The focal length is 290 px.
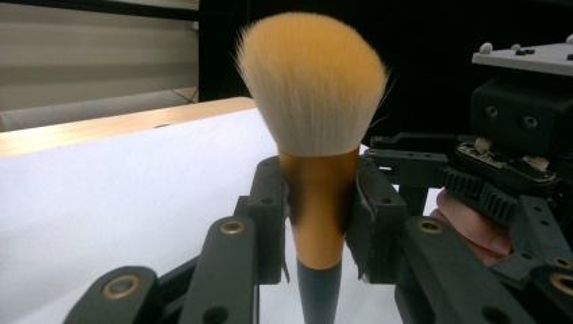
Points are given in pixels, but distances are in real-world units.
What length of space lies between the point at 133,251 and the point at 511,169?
0.274 m

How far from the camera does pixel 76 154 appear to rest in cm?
34.1

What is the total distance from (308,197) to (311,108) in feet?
0.092

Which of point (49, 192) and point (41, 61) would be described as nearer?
point (49, 192)

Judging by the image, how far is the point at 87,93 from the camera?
136.4cm

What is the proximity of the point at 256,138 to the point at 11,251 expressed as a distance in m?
0.315

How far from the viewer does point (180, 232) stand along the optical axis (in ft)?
0.898

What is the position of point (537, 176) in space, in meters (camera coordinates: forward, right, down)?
(0.146, 0.126, 0.007)

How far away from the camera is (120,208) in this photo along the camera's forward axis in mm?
284

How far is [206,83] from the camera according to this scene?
4.539 feet

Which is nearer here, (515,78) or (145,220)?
(515,78)

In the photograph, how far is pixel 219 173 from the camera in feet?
1.206

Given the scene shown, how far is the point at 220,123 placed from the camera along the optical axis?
49.1cm

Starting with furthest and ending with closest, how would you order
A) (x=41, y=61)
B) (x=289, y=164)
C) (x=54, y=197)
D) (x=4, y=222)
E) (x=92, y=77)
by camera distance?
(x=92, y=77), (x=41, y=61), (x=54, y=197), (x=4, y=222), (x=289, y=164)

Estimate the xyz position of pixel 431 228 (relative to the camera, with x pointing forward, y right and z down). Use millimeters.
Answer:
(69, 34, 16)

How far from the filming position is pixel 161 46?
5.027 feet

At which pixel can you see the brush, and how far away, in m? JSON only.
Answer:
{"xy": [312, 135], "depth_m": 0.075}
